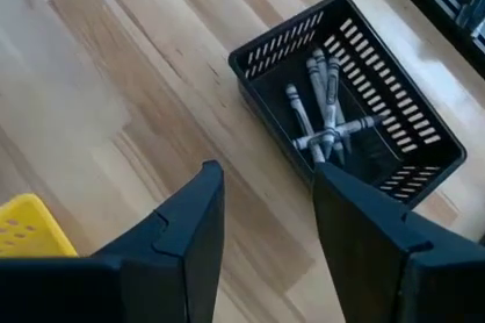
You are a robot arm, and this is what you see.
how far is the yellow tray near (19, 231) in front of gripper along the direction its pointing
8.9 centimetres forward.
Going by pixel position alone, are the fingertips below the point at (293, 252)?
No.
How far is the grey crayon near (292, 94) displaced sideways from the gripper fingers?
Roughly 3.2 centimetres right for the grey crayon near (292, 94).
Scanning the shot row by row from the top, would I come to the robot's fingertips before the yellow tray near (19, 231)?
Yes.
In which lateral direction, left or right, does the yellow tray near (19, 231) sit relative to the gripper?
Left, as far as I can tell.
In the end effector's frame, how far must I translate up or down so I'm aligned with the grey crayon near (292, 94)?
The up/down offset of the grey crayon near (292, 94) from the tool axis, in the gripper's frame, is 3.7 centimetres down.
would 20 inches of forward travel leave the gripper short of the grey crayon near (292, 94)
No
